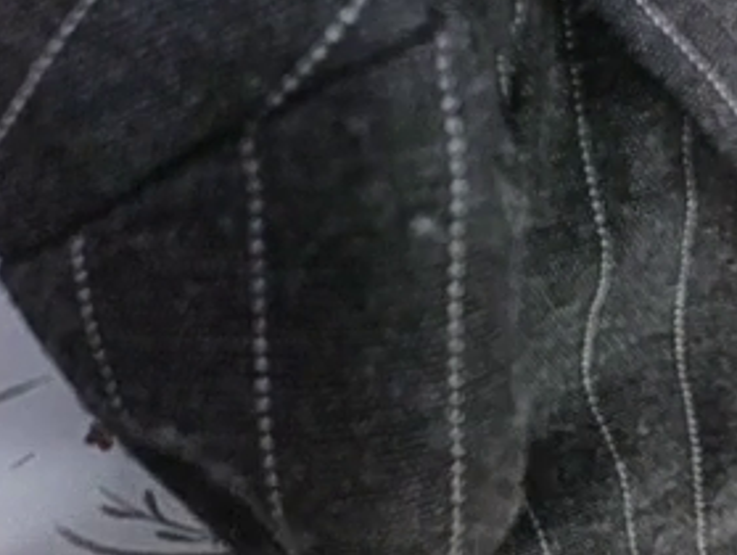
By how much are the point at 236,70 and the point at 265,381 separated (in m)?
0.03

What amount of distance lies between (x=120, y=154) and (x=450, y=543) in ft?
0.15

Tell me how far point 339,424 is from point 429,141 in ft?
0.08

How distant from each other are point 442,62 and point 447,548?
4.4cm

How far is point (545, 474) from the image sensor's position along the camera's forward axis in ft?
0.36

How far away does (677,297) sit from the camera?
110 millimetres

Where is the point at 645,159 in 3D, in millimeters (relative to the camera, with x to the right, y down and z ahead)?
(33, -13, 102)

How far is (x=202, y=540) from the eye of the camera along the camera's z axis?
0.357ft

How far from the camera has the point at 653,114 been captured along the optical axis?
3.89 inches

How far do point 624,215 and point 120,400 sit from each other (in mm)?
61

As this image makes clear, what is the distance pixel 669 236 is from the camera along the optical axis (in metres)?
0.11

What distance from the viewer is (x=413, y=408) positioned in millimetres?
77

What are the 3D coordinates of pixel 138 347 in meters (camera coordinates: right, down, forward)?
(-0.020, 0.006, 0.078)

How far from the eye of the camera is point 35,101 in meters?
0.07

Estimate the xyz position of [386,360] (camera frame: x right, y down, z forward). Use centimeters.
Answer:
(0.2, 0.7, 7.5)

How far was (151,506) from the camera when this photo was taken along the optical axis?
4.13 inches

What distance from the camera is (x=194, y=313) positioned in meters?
0.08
